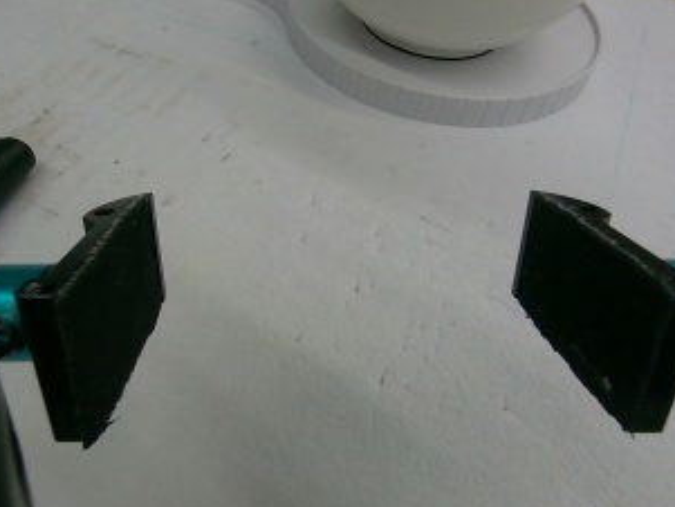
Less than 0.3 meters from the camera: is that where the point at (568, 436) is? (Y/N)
Y.
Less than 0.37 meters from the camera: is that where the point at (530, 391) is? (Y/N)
Y.
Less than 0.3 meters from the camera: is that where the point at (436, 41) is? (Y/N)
Y.
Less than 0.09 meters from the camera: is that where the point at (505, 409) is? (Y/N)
N.
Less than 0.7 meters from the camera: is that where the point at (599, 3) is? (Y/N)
Y.
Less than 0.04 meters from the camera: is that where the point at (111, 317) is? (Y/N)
N.
